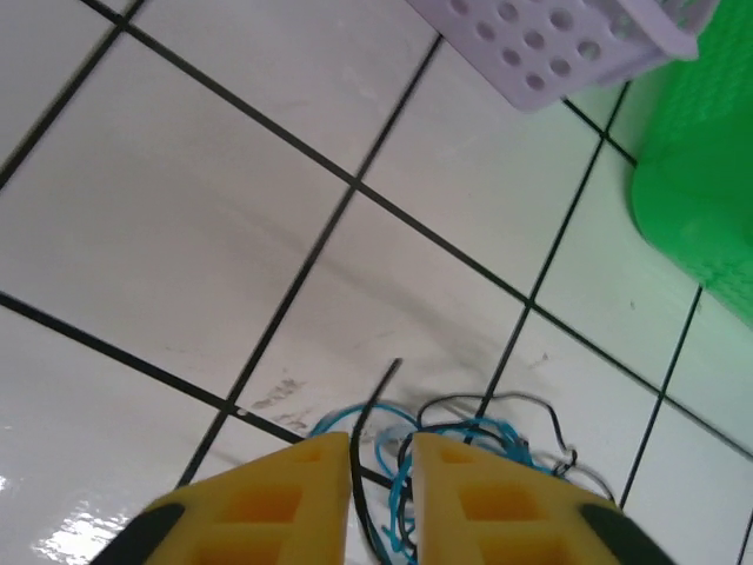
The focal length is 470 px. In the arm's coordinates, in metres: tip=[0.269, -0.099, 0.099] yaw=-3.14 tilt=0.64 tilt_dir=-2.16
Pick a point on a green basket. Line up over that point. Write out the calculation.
Green basket: at (691, 193)
Where the gripper would land: (287, 387)
Error right in the picture ≈ 0.169 m
Error up in the picture ≈ 0.081 m
Picture right, in the arm's axes = (cos(yaw), sin(yaw)) = (cos(-3.14), sin(-3.14)) = (-1.000, -0.002)
Picture up, in the arm's axes = (-sin(yaw), cos(yaw)) = (0.002, -1.000)
Move = error right × picture right + error up × picture up = 0.169 × (-1.000, -0.002) + 0.081 × (0.002, -1.000) = (-0.169, -0.081) m
Goal = tip + move = (0.269, -0.099) + (-0.169, -0.081) = (0.100, -0.180) m
Distance to move = √((-0.169)² + (-0.081)²) = 0.187 m
Already lined up (within 0.02 m)? 0.187 ≥ 0.02, so no
